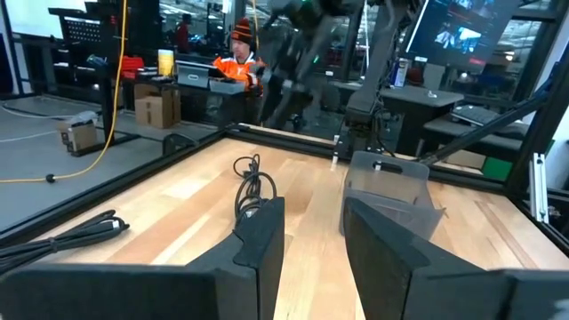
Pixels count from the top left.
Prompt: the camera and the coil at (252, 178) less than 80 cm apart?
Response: Yes

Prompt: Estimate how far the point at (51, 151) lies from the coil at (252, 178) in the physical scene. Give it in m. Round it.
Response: Approximately 2.95 m

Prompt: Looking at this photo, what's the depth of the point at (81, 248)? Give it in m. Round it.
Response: Approximately 0.34 m

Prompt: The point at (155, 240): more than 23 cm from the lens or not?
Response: Yes

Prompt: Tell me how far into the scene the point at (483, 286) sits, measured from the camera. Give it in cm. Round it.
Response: Approximately 4 cm

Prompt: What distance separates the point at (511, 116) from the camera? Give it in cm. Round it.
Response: Approximately 63 cm

